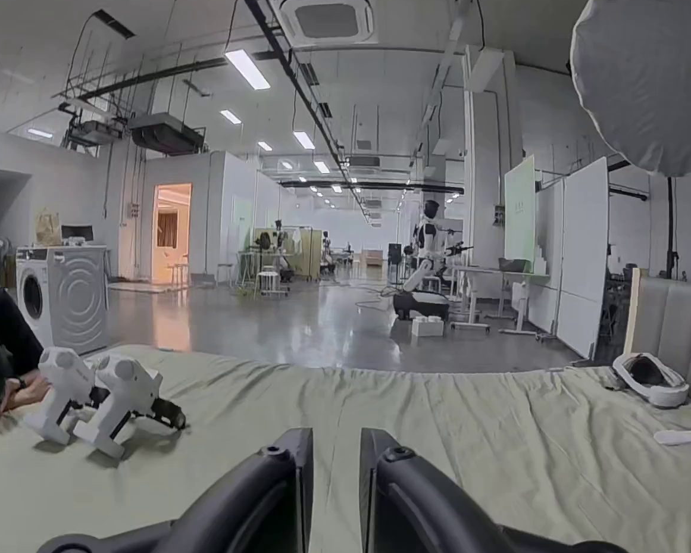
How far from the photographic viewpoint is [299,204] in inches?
292.21

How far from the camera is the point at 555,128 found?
558.9cm

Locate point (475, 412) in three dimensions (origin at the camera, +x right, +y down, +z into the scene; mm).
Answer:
(319, 331, 745)

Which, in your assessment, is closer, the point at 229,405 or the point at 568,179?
the point at 229,405

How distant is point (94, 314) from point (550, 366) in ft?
12.152

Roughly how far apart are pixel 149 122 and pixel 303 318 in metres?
4.808

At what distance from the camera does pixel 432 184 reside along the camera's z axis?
7.009 metres

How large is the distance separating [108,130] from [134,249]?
2656mm

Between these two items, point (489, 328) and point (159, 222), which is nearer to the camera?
point (489, 328)

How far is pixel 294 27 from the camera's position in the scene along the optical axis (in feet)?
9.637

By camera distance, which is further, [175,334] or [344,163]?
[344,163]

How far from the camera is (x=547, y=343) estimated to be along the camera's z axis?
3187 millimetres

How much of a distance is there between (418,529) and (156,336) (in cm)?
363.8

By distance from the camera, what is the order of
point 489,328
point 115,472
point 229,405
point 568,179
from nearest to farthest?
point 115,472
point 229,405
point 568,179
point 489,328

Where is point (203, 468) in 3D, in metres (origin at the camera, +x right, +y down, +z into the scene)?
(-0.239, 0.323, 0.478)

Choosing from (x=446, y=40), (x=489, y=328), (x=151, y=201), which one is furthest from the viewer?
(x=151, y=201)

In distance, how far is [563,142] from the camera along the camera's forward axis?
5.660 meters

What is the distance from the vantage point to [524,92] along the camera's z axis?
17.790 ft

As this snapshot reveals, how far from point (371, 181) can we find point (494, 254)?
10.369 feet

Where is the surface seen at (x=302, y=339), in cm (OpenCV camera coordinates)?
(-43.2, 63.6, 335.1)

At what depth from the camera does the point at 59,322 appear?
5.812 ft

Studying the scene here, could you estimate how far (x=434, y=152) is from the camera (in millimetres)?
6907

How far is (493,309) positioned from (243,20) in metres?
5.459
